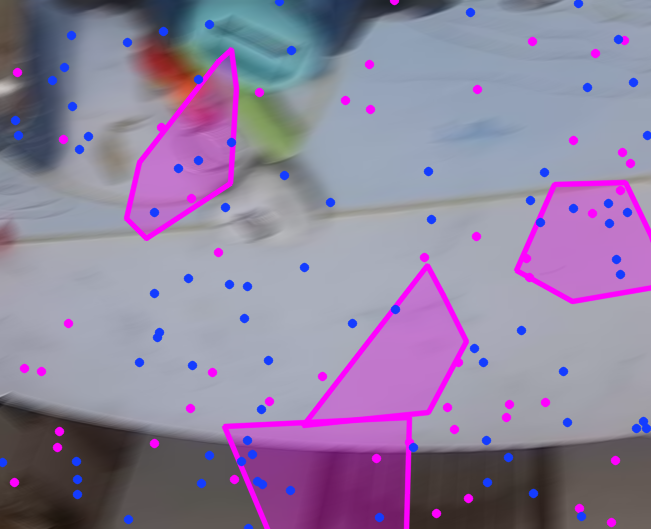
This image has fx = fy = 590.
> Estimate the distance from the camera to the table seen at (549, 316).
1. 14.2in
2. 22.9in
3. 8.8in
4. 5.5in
1. 14.2in
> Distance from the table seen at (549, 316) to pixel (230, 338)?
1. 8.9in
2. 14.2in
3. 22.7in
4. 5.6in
1. 8.9in
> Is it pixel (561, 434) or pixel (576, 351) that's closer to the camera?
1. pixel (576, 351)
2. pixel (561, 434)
1. pixel (576, 351)
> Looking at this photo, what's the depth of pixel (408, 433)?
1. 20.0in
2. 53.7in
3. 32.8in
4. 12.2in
1. 20.0in
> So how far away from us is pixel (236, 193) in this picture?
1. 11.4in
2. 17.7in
1. 11.4in
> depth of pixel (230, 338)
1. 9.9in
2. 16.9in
2. 16.9in
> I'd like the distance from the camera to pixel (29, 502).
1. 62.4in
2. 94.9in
2. 94.9in
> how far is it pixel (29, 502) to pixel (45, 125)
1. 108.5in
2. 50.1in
1. 108.5in
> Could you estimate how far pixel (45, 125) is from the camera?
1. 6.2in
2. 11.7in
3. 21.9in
2. 11.7in
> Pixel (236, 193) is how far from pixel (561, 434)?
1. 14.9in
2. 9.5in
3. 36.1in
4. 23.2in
1. 14.9in
